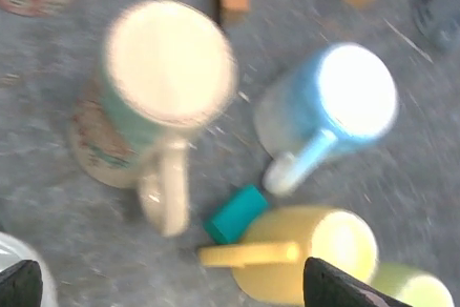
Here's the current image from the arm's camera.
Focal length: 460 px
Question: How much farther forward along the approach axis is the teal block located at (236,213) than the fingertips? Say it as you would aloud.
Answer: fifteen centimetres

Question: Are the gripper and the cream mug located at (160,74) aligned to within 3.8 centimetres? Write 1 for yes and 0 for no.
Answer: 1

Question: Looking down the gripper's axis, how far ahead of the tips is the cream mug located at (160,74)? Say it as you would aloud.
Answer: thirteen centimetres

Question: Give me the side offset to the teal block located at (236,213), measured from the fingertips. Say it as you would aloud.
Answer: five centimetres to the right

